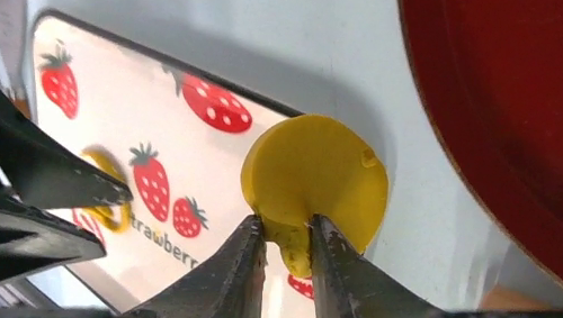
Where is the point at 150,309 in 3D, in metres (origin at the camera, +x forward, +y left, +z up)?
(0.077, 0.021, -0.024)

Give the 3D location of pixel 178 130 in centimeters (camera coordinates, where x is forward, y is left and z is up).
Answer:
(35.5, 7.5, 2.0)

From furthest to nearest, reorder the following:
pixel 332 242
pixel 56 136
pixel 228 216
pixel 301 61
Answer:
pixel 56 136, pixel 228 216, pixel 301 61, pixel 332 242

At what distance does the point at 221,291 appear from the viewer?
86mm

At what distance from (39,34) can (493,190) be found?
394 mm

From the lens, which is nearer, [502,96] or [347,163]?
[347,163]

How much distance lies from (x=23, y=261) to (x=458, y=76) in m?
0.250

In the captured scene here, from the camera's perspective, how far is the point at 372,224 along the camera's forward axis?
160 mm

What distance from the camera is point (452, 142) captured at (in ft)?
0.672

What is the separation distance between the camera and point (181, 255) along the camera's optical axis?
0.393 meters

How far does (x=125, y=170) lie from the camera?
1.360 ft

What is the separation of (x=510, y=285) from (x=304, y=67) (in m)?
0.155

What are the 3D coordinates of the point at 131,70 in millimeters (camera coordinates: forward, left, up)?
(373, 115, 68)

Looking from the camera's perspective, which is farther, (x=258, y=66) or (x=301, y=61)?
(x=258, y=66)

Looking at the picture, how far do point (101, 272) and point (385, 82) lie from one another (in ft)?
1.217

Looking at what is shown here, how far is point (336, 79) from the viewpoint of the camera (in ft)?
0.859

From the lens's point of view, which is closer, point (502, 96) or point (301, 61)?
point (502, 96)

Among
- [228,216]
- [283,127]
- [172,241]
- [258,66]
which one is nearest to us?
[283,127]

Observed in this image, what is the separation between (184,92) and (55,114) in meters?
0.194

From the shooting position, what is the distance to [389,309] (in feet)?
0.247

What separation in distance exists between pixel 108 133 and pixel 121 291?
16.1 cm

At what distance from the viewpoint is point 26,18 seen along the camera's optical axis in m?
0.460

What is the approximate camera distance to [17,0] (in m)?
0.461
